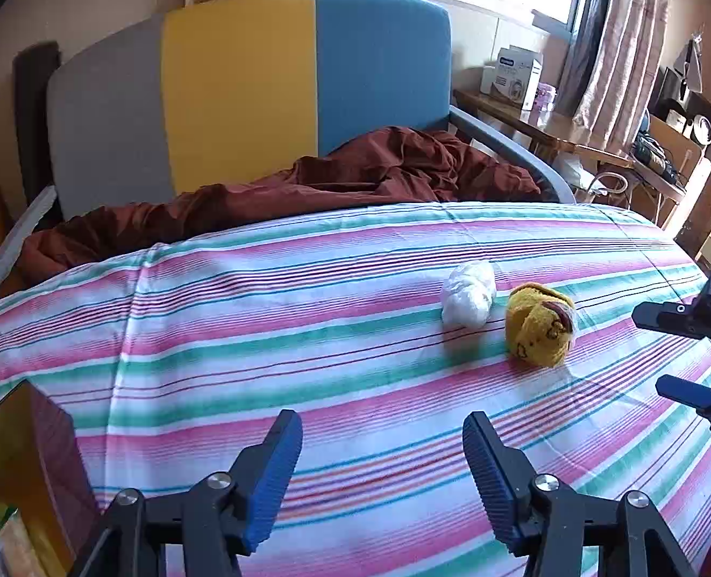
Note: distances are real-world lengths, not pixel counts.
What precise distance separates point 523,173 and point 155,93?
846 millimetres

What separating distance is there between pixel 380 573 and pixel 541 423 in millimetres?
152

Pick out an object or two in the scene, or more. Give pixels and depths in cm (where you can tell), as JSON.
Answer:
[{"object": "brown box", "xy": [13, 496]}, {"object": "wooden desk", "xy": [540, 125], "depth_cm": 78.5}, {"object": "maroon blanket", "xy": [287, 185]}, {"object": "striped bed cover", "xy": [330, 340], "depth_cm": 24.0}]

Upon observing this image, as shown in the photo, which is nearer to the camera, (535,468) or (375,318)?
(535,468)

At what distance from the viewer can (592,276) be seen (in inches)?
12.74

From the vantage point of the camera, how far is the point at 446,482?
0.17 metres

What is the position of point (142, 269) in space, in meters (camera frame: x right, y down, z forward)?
(-0.220, -0.026, 0.290)

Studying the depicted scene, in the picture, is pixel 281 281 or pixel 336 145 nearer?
pixel 281 281

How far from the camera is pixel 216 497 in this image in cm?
6.3

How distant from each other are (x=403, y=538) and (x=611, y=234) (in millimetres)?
522

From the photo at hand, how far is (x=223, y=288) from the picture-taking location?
0.896ft

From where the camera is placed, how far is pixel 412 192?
1.623 feet

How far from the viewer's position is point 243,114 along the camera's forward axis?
690 millimetres

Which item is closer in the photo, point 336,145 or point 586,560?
point 586,560

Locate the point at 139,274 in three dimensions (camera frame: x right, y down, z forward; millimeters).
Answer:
(-220, -21, 284)

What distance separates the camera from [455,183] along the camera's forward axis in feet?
1.85

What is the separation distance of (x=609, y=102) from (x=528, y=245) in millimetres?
1399

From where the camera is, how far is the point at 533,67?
2.684ft
